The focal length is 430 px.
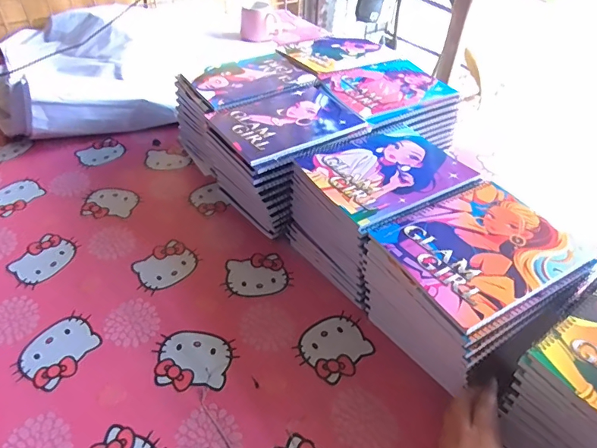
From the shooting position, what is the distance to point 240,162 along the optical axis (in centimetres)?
59.3

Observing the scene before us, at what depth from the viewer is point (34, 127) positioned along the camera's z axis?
0.719 m

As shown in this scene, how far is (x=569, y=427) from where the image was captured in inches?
14.13

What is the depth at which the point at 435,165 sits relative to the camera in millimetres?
572

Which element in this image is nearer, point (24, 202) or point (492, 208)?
point (492, 208)

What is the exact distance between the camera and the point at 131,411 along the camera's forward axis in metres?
0.443

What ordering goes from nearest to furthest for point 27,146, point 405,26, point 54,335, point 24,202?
point 54,335, point 24,202, point 27,146, point 405,26

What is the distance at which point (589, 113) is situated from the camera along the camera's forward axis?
131.4cm

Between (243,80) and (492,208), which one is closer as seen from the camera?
(492,208)

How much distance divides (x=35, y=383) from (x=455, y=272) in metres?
0.457

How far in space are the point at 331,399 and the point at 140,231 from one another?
0.367m

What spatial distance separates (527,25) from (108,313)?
1.492m

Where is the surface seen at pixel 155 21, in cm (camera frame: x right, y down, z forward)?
(-39.8, -56.5, 120.3)

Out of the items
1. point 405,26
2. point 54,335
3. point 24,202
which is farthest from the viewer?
point 405,26

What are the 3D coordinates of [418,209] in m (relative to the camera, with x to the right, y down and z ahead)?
(0.141, -0.016, 0.504)

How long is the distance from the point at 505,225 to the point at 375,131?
0.783 feet

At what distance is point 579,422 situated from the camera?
351 mm

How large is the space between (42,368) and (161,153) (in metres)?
0.424

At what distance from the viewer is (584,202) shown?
74.3 centimetres

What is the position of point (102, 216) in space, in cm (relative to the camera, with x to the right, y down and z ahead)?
(-30.0, -1.2, 66.0)

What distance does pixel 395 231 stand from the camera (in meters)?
0.478

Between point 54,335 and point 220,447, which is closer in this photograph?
point 220,447

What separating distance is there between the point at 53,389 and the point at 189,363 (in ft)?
0.464
